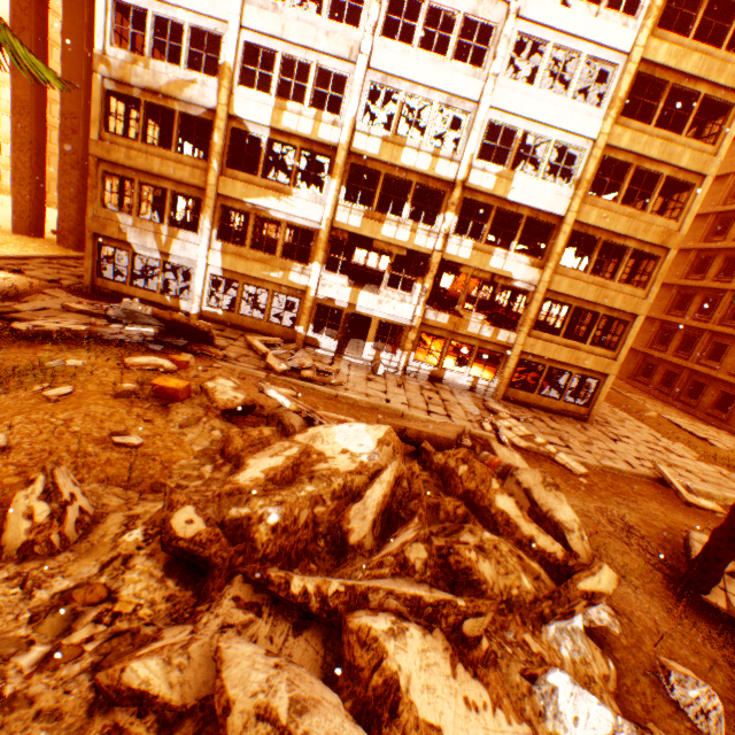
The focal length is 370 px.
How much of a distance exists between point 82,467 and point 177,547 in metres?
2.46

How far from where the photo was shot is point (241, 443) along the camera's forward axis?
634 cm

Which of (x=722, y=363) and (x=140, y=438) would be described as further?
(x=722, y=363)

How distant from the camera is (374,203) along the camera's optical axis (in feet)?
51.9

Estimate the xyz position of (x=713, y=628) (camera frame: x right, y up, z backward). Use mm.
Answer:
(6617, -4993, -7023)

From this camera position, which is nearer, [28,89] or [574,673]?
[574,673]

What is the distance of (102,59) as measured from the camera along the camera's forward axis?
14289mm

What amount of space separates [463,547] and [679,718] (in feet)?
14.0

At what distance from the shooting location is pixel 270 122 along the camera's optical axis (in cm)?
1485

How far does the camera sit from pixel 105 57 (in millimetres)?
14273

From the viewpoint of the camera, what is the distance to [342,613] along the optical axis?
3.11 m

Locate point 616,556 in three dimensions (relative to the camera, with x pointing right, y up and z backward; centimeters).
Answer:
(548, -416, -810)

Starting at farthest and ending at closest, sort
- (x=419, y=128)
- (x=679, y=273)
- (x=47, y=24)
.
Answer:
(x=679, y=273), (x=47, y=24), (x=419, y=128)

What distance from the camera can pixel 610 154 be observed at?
598 inches

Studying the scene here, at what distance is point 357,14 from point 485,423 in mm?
19109

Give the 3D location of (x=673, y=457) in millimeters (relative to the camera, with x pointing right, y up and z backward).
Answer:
(14028, -4132, -16844)

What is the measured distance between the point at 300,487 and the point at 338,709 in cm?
314

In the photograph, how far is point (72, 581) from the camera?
3553mm

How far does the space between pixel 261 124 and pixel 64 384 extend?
1264 centimetres

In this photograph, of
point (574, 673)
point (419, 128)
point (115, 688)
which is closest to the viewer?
point (115, 688)

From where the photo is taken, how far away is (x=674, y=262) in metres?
32.9

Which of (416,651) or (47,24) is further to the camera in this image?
(47,24)

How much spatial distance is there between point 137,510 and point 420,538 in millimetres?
3455
